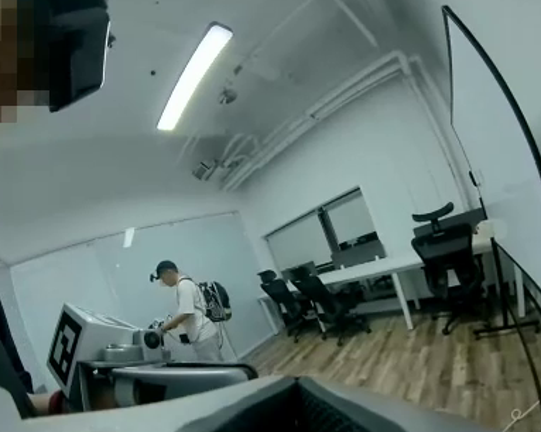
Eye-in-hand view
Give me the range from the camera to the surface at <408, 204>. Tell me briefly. Looking through the camera, the surface at <408, 204> is about 2.31 meters away.
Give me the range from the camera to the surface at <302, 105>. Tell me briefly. Looking through the camera, the surface at <302, 105> is about 3.41 meters away.
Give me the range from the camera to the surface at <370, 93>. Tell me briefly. Looking through the camera, the surface at <370, 93> is about 2.52 meters away.
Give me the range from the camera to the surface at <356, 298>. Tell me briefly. Looking through the camera, the surface at <356, 298> is about 2.34 meters away.
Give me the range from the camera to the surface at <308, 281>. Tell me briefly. Looking through the camera, the surface at <308, 281> is about 2.22 meters away.
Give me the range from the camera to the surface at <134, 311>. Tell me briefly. Looking through the camera, the surface at <134, 311> is about 2.48 meters away.
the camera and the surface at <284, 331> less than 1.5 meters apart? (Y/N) N
